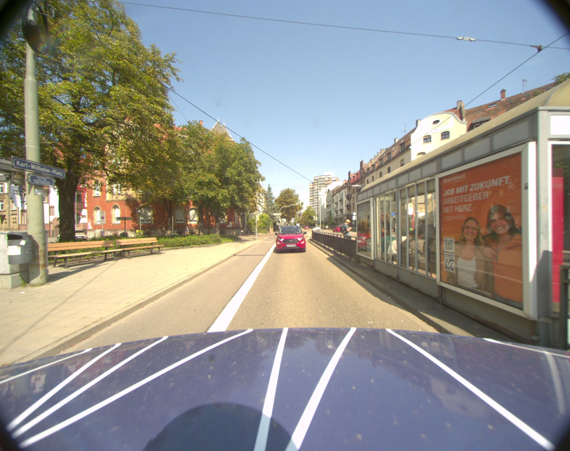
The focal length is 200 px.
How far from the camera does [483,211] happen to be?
2548mm

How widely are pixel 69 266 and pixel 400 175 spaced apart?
11.7 metres

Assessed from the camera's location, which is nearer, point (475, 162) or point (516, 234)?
point (516, 234)

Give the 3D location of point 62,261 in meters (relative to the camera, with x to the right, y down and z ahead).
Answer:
(-7.37, 1.11, 6.60)

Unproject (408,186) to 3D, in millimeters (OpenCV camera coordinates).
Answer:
(2562, -865, 4182)

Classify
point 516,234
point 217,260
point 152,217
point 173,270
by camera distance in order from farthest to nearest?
point 152,217 > point 217,260 > point 173,270 > point 516,234

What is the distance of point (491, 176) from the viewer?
246 cm

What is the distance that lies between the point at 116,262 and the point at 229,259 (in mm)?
4746

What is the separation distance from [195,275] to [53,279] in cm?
393

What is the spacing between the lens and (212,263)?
902 centimetres

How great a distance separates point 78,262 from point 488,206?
39.9 feet

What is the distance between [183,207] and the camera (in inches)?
1238

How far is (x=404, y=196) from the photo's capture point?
14.5 ft

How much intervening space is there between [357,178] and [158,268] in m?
64.7

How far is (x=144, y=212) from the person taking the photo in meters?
27.9

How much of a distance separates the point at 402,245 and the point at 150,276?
7559mm

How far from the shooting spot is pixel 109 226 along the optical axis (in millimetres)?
27670

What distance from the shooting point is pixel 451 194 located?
3.07 metres

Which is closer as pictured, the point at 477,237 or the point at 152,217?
the point at 477,237

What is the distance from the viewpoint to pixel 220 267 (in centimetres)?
865

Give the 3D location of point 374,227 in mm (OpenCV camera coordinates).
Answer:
(2597, -16, 5899)

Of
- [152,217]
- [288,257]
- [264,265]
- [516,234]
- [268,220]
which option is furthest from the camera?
[268,220]

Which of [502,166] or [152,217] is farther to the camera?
[152,217]
